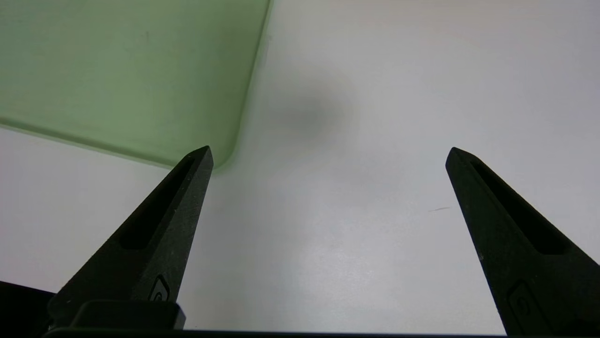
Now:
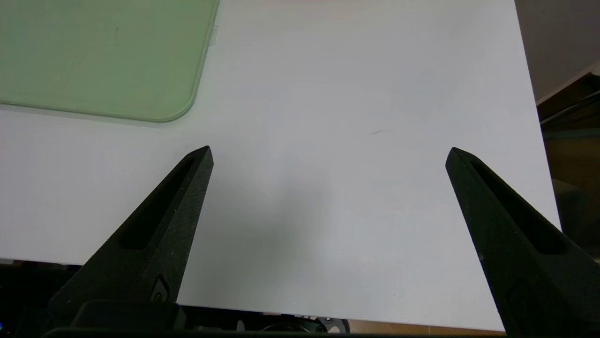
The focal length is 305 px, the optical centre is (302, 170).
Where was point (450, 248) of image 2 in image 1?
out of view
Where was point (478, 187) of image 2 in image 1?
on the gripper
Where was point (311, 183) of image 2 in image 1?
[352, 259]
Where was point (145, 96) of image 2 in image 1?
[181, 137]
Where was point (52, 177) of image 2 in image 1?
[94, 222]
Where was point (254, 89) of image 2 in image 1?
[304, 137]
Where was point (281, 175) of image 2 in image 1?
[321, 246]
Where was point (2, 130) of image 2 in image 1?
[40, 163]
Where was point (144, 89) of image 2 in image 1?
[180, 127]
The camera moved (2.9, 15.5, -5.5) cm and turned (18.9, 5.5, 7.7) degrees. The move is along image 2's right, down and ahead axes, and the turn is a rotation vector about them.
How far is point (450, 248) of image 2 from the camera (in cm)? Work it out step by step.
Match in image 1: out of view, so can't triangulate
Depth ≈ 29.6 cm
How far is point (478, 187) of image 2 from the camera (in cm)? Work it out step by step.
Match in image 1: it moves with the camera, so can't triangulate
Depth ≈ 9.6 cm
